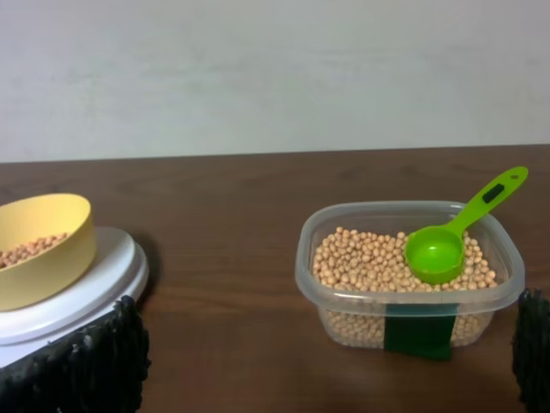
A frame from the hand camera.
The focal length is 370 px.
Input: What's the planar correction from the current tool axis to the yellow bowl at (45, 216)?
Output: left: 266 mm; down: 85 mm
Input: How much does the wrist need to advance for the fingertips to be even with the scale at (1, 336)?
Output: about 134 mm
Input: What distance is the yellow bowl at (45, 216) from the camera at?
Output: about 351 mm
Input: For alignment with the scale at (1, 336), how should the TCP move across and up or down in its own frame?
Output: left: 239 mm; down: 131 mm
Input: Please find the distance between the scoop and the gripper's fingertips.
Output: about 213 mm
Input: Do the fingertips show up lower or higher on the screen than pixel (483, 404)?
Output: higher
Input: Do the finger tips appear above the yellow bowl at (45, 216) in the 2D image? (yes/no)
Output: no
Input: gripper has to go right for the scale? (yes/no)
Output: no
